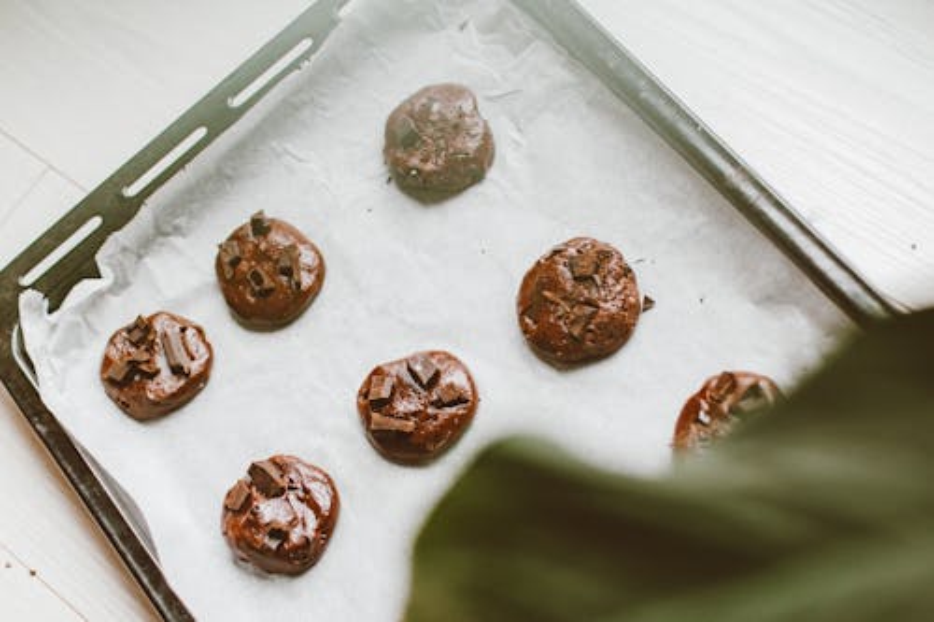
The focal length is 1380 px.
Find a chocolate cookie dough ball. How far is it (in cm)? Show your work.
Position in the image: (578, 301)
Endpoints: (540, 355), (617, 251)
Span in the image = sqrt((617 - 540)^2 + (355 - 251)^2) = 129 px
Actual span ≈ 7.5 cm
Distance = focal length * actual span / span in the image = 1380 * 7.5 / 129 = 80.2 cm
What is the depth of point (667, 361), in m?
0.80
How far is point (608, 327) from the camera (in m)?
0.80
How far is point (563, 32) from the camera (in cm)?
80.6
